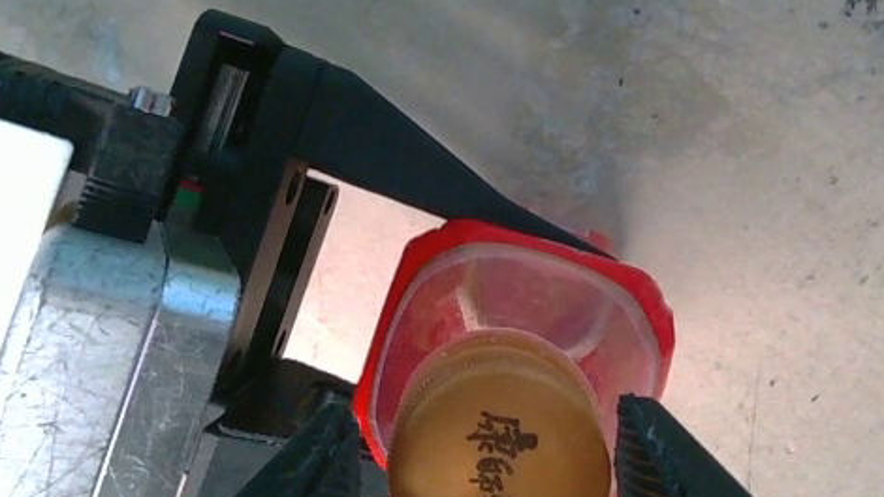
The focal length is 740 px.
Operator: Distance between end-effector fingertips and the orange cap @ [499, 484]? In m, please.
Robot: ~0.006 meters
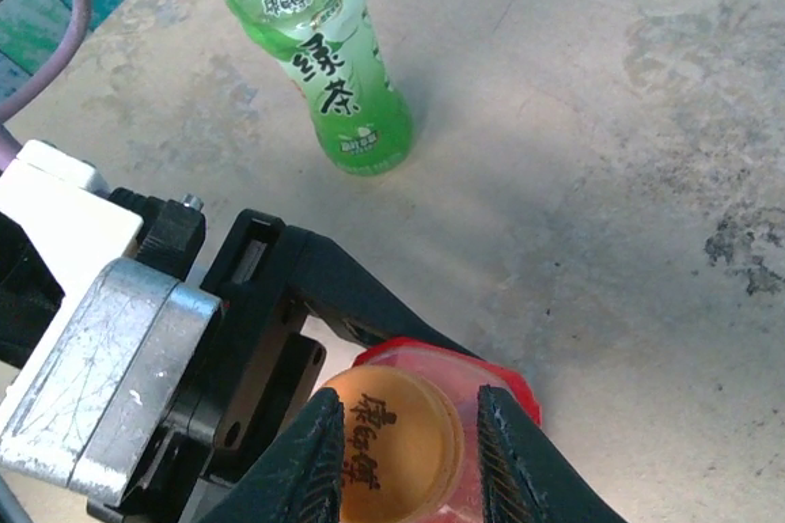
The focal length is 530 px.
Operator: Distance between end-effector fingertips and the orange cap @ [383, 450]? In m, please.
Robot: ~0.008 meters
